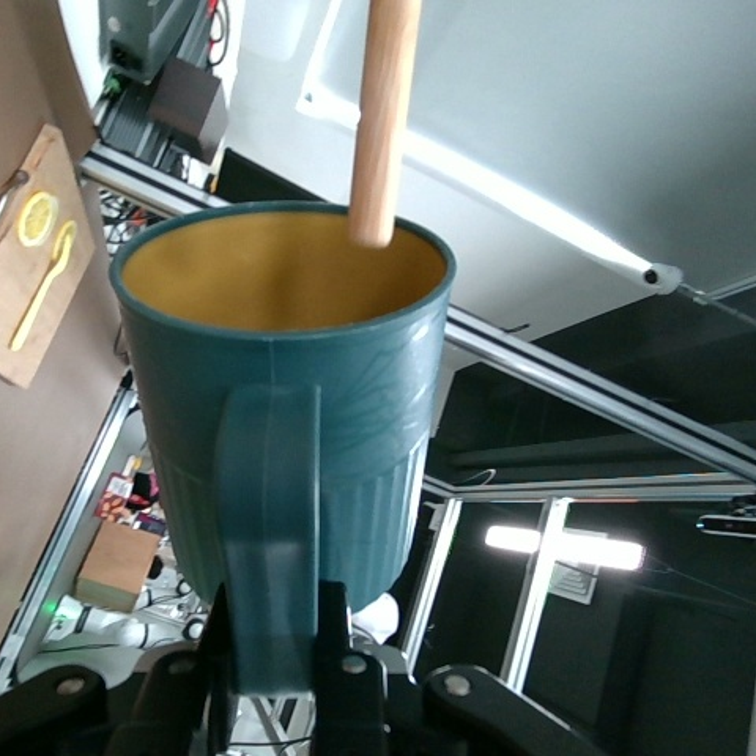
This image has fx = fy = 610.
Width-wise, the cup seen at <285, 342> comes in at 2.6 inches.
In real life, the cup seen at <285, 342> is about 4.4 inches long.
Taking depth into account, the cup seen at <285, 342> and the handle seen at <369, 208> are 2.1 inches apart.
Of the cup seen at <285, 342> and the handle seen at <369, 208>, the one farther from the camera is the handle.
